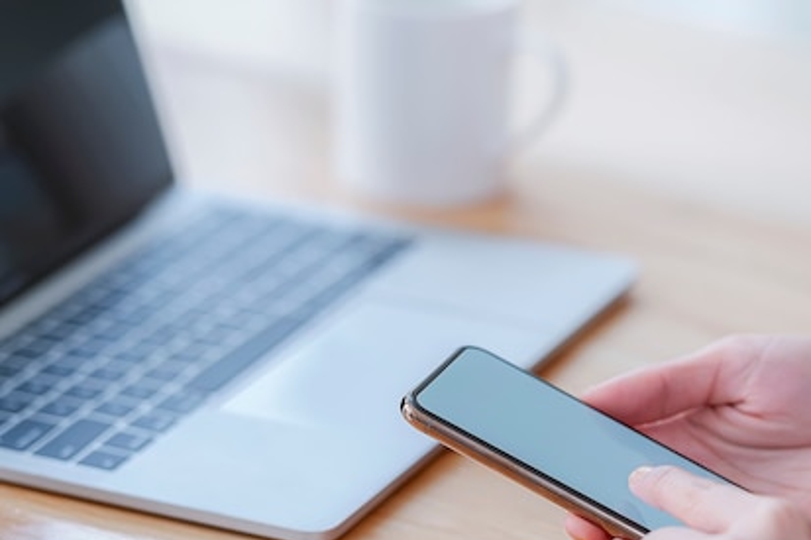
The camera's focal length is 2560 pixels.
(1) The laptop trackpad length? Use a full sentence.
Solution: The object referred to as the laptop trackpad is roughly 12.1 centimeters long.
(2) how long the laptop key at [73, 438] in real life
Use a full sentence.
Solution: The real-world length of the laptop key at [73, 438] comes to approximately 2.7 centimeters.
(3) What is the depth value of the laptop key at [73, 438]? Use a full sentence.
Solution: The photo places the laptop key at [73, 438] at a depth of 94.5 centimeters.
